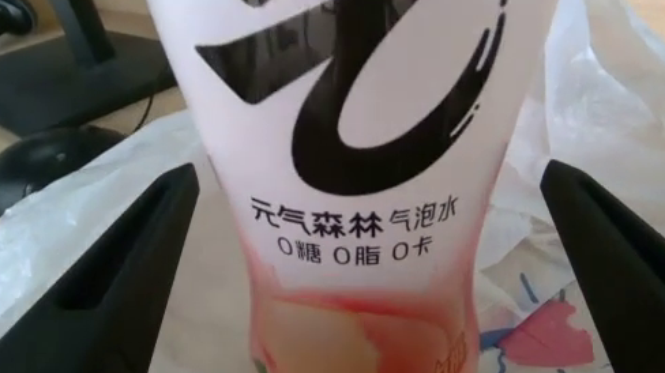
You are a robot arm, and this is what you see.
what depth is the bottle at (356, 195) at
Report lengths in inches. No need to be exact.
About 3 in.

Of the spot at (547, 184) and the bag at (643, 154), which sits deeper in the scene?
The bag at (643, 154) is the farther one.

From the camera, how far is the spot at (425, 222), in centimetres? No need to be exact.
Depth: 7 cm.

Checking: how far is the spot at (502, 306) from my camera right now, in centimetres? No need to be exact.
The depth is 19 cm.

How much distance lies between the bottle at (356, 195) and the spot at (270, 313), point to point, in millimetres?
Approximately 44 mm.

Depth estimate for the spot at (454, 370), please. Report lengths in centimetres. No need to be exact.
Roughly 11 cm from the viewpoint.

